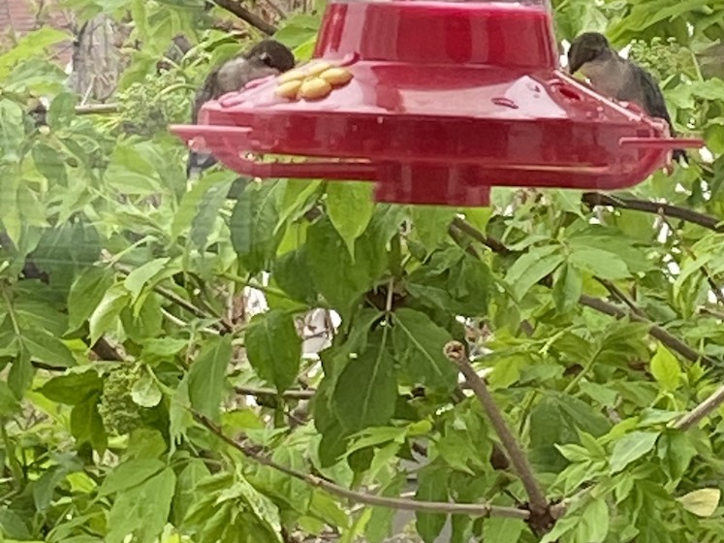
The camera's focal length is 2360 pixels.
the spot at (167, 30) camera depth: 1059 mm
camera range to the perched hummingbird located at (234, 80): 933 mm
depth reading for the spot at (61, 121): 1004 mm
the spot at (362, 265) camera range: 942 mm
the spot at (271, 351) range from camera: 977 mm
